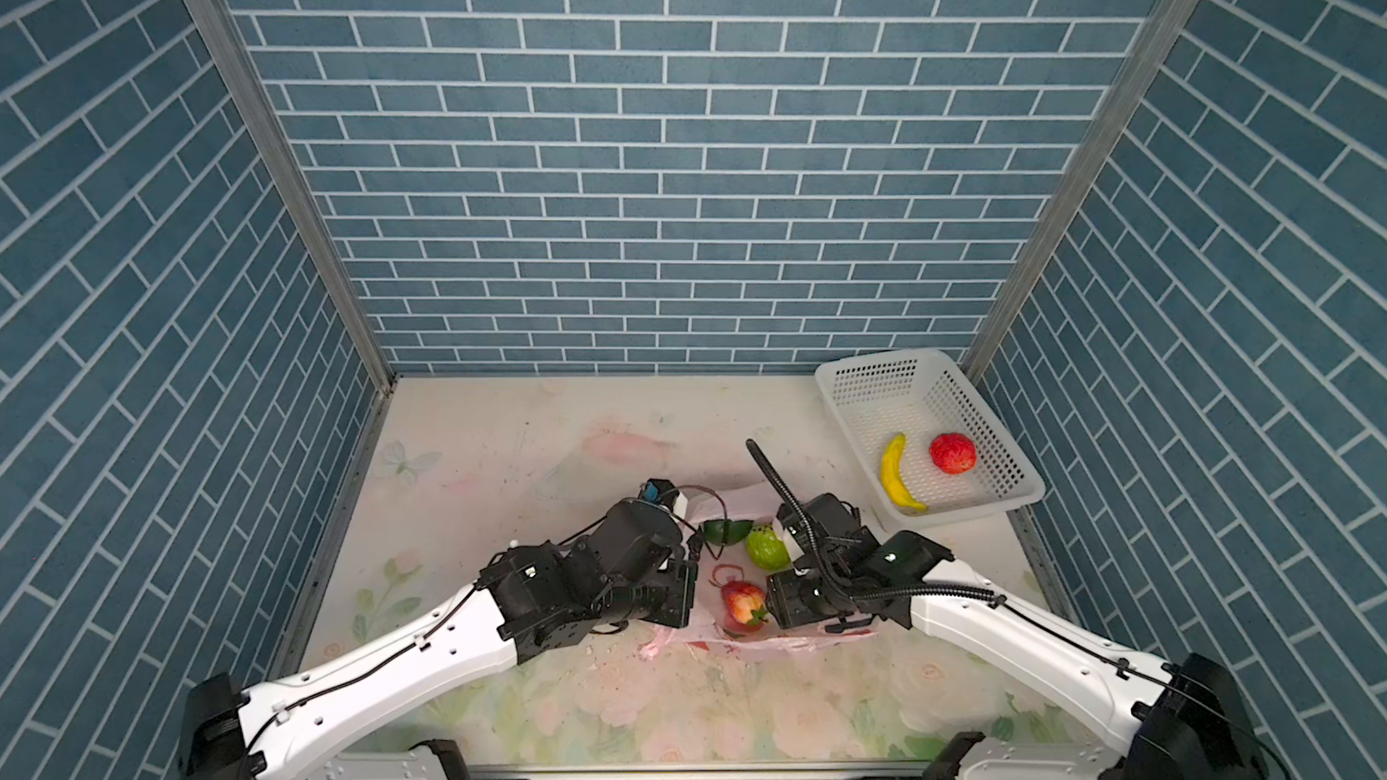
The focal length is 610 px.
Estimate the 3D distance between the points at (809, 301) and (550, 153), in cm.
52.5
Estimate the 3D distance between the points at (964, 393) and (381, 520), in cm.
104.2
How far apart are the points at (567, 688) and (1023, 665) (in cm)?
57.8
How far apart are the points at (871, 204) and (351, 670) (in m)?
0.96
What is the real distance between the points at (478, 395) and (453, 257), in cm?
27.8
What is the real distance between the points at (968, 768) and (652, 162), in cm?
88.2
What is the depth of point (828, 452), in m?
1.12
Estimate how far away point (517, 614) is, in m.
0.48
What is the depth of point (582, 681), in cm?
85.9
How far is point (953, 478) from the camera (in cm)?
108.2
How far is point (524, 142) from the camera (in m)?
0.92
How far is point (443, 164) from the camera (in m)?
0.94
